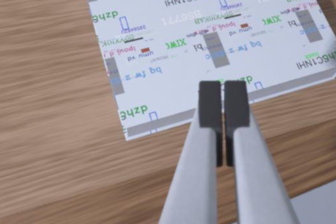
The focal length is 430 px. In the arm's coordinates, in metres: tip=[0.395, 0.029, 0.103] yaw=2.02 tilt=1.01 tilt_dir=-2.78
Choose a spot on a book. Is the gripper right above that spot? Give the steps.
Book: at (197, 10)
Going straight down, the gripper lands at: (188, 178)
Gap right in the picture ≈ 0.002 m
Gap up in the picture ≈ 0.110 m
Picture right, in the arm's axes = (cos(yaw), sin(yaw)) = (cos(2.02), sin(2.02)) = (-0.434, 0.901)
Picture up, in the arm's axes = (-sin(yaw), cos(yaw)) = (-0.901, -0.434)
Move = gap right × picture right + gap up × picture up = 0.002 × (-0.434, 0.901) + 0.110 × (-0.901, -0.434) = (-0.100, -0.046) m
New position = tip + move = (0.395, 0.029) + (-0.100, -0.046) = (0.295, -0.017) m
Length of the move = √((-0.100)² + (-0.046)²) = 0.110 m
Lined up (within 0.02 m)? 0.110 ≥ 0.02, so no
